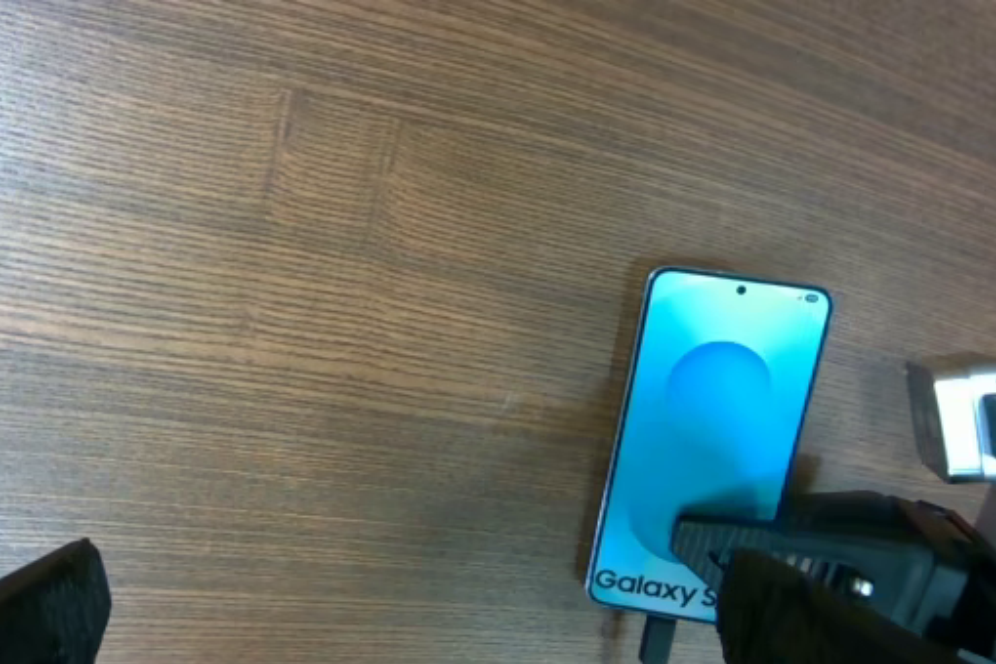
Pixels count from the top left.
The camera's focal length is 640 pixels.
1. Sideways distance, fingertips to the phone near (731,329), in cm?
Looks like 11.4 cm to the right.
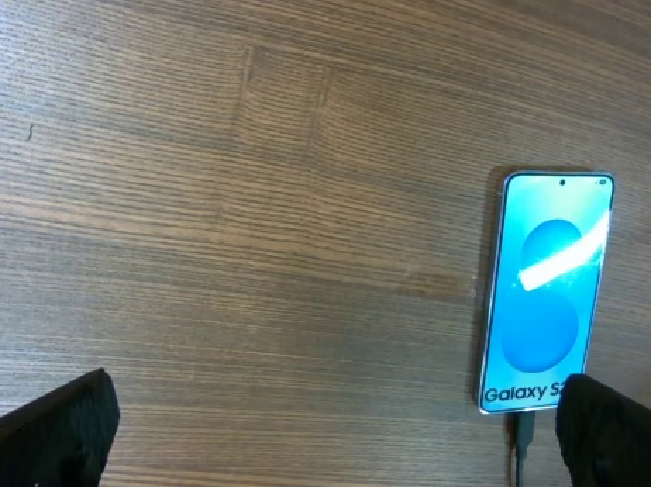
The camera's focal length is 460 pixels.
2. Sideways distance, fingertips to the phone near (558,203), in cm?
Looks like 11.8 cm to the right.
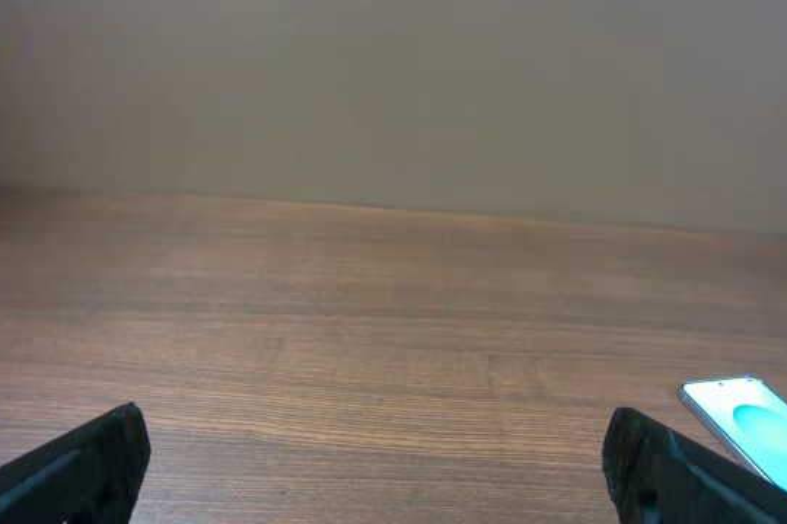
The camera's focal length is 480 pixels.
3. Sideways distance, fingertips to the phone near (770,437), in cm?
Looks like 25.7 cm to the right.
